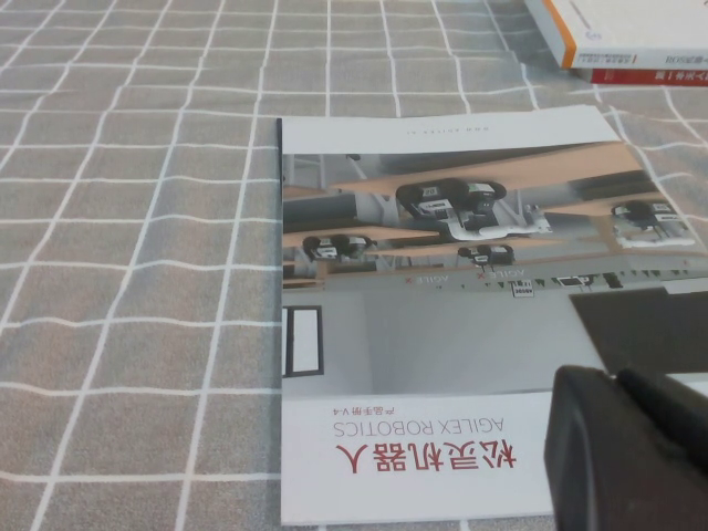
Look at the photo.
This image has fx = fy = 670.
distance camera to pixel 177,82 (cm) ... 48.5
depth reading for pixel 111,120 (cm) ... 44.7
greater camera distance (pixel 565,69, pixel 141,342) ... pixel 565,69
